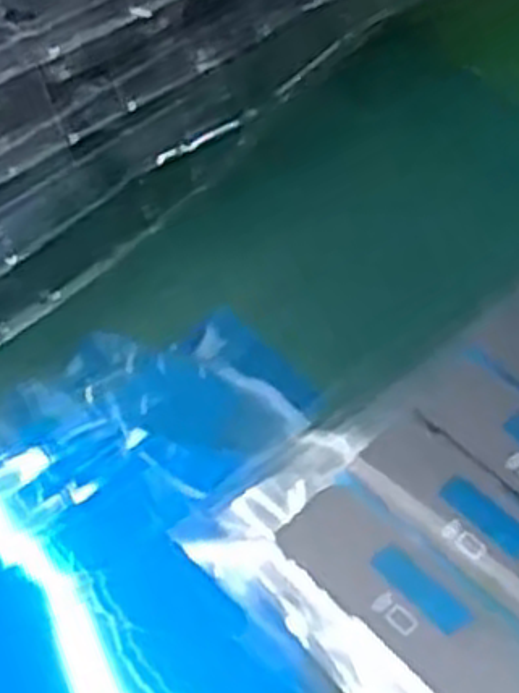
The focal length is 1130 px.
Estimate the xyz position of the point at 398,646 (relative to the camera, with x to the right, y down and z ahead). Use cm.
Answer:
(3.4, 7.2, 27.7)

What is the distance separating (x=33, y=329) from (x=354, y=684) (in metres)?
0.15

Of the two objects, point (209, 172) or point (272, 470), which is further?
point (209, 172)

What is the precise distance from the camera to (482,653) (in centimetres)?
27.3

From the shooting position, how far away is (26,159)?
319 millimetres

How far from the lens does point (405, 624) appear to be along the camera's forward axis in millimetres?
279

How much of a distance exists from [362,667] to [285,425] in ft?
0.23

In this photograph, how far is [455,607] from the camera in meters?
0.28

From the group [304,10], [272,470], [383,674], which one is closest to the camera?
[383,674]

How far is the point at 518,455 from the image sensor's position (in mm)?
300

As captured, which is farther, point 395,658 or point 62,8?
point 62,8

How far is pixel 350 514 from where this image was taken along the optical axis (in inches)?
11.60

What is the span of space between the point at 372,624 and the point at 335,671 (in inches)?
0.55

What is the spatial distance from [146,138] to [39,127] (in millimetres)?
40

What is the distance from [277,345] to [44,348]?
2.81 inches

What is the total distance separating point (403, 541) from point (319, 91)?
180 millimetres

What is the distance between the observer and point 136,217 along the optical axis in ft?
1.21

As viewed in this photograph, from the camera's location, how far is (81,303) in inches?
14.14

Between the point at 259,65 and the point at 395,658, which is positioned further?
the point at 259,65

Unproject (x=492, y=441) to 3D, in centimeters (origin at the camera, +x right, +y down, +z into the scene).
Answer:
(6.3, 2.5, 30.3)

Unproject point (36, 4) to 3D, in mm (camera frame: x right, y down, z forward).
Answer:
(-61, -94, 308)

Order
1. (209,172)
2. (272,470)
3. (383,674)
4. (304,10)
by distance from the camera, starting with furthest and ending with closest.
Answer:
1. (209,172)
2. (304,10)
3. (272,470)
4. (383,674)

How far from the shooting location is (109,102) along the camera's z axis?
12.95 inches
